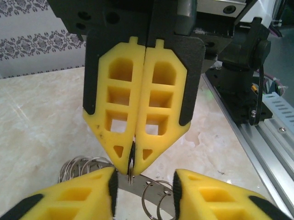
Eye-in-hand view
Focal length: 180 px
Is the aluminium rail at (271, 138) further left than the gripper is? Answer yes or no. no
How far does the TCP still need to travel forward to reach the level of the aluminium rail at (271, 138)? approximately 18.3 centimetres
